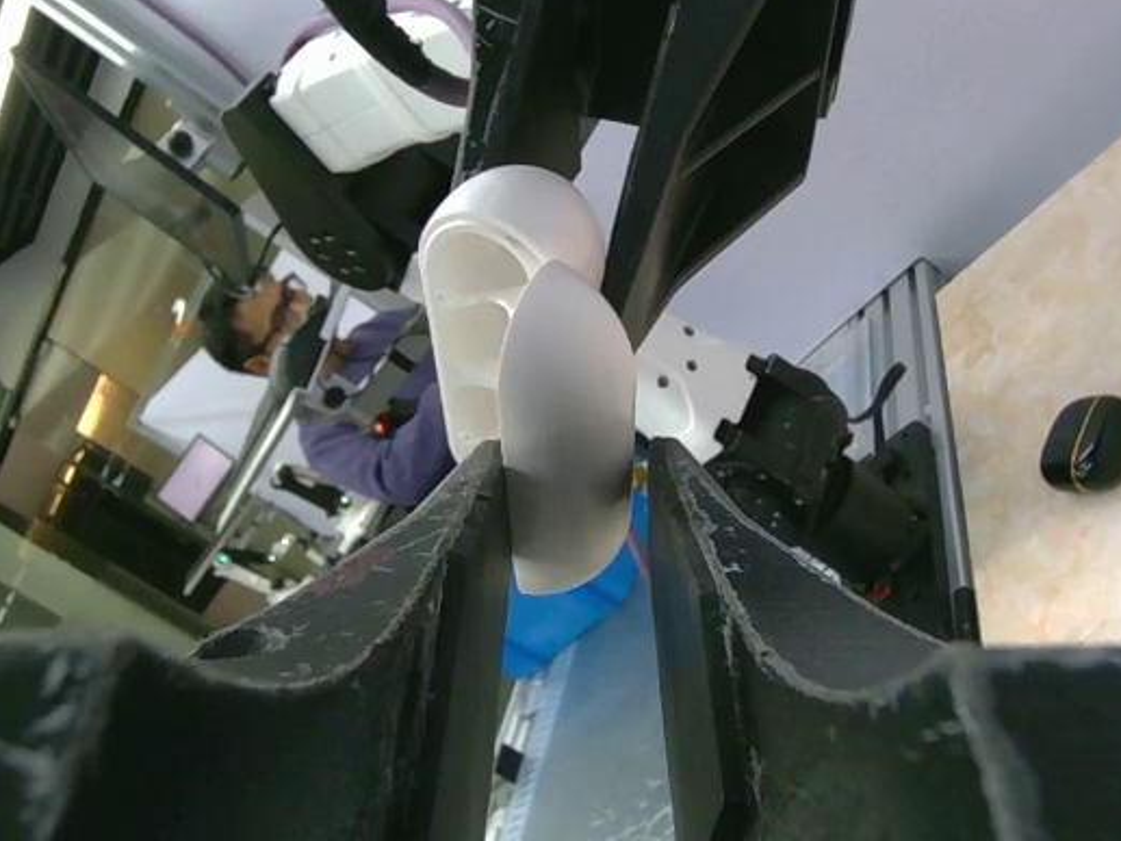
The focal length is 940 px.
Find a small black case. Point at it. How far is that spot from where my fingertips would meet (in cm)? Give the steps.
Where the fingertips would meet: at (580, 457), depth ≈ 14.9 cm
Small black case: at (1087, 456), depth ≈ 46.2 cm
Forward = object depth − fingertip depth = 46.2 − 14.9 = 31.3 cm
Right of the fingertips ≈ 24.3 cm
Down from the fingertips ≈ 4.3 cm
Straight-line distance = √(forward² + right² + down²) = √(31.3² + 24.3² + 4.3²) = 39.9 cm
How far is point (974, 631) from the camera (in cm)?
48.6
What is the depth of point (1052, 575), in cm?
46.0
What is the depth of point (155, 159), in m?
0.730
